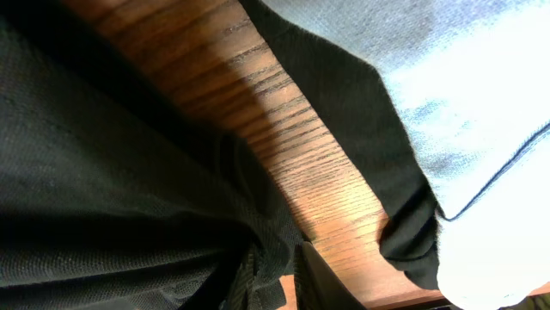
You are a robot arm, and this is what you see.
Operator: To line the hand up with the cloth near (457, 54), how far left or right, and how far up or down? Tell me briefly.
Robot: 4.0cm to the right and 6.6cm up, then it's aligned.
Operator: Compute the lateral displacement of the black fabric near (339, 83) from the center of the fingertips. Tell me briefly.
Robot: Close to 1.9cm to the right.
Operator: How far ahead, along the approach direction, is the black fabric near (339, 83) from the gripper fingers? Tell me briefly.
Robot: The black fabric near (339, 83): 0.9cm.
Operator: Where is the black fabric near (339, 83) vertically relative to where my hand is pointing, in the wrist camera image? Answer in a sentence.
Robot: Moving 5.6cm up aligns it.
